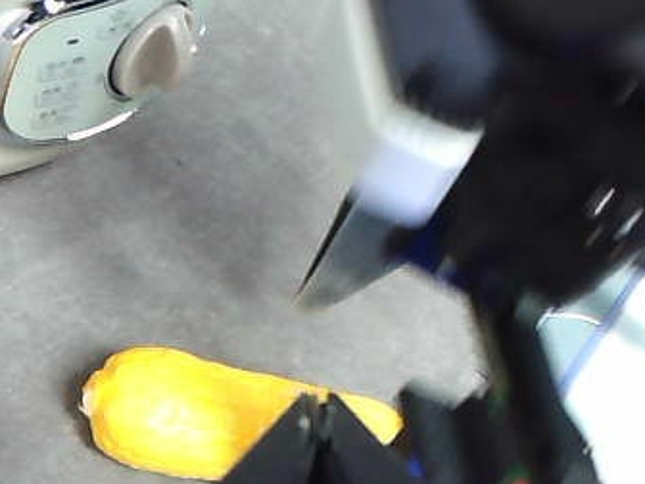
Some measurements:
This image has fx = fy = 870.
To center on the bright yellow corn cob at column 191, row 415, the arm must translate left.
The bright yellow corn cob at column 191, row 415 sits 0.31m from the camera.
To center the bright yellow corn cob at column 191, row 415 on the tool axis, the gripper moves 0.05m left and 0.10m down.
